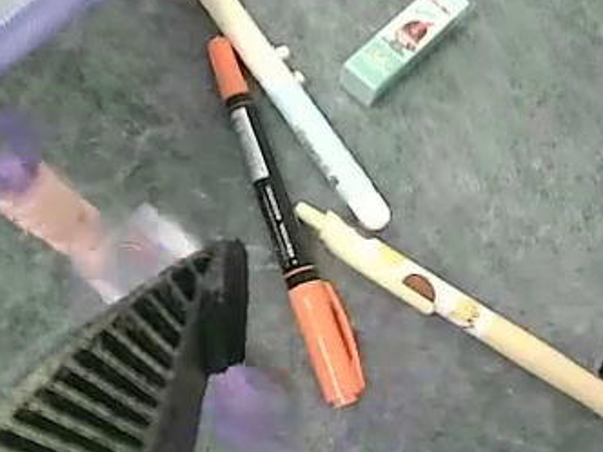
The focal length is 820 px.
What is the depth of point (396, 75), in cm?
32.0
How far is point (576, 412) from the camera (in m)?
0.281
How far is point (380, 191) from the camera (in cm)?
30.8
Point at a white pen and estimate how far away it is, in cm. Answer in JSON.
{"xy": [293, 102], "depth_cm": 31.1}
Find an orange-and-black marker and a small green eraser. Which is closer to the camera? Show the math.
Orange-and-black marker: pixel (322, 316), depth ≈ 27.4 cm
Small green eraser: pixel (409, 35), depth ≈ 32.4 cm
Compare the depths: 27.4 < 32.4
Answer: orange-and-black marker
